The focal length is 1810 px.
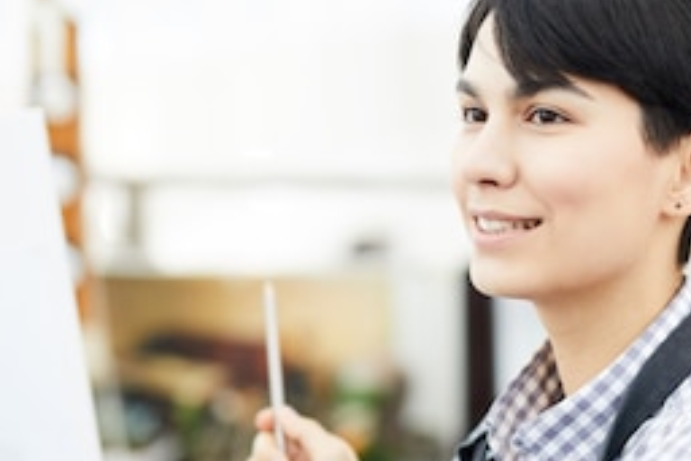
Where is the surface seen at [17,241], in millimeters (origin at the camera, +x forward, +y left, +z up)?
(1363, 242, -8)

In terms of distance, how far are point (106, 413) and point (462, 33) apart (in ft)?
8.89

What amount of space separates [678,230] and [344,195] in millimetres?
7500

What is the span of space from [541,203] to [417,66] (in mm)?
9461

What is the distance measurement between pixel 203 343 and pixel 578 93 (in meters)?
2.78

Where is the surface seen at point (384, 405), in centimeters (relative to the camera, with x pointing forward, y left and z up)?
(377, -8, -37)

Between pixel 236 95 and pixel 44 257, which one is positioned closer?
pixel 44 257

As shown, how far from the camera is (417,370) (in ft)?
12.4

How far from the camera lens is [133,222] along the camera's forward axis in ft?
14.3

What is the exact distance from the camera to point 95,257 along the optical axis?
160 inches

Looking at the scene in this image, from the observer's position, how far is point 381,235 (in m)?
7.87

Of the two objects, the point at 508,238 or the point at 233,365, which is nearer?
the point at 508,238

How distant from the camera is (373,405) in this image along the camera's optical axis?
12.3 feet

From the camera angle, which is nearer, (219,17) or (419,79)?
(219,17)

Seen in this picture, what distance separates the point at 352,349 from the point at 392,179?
42 cm

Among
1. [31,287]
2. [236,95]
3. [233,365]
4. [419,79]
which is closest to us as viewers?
[31,287]

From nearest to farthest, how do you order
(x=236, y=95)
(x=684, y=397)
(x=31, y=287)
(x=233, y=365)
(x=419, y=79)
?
(x=684, y=397) < (x=31, y=287) < (x=233, y=365) < (x=236, y=95) < (x=419, y=79)

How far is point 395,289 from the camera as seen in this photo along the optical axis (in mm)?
3760

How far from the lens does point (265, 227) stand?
7475 mm

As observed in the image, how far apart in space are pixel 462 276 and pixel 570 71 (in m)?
2.53

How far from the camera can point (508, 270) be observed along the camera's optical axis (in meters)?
1.20

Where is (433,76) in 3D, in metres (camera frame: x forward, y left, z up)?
(10.61, -0.51, 0.90)

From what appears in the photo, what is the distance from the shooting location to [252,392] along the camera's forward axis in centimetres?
387
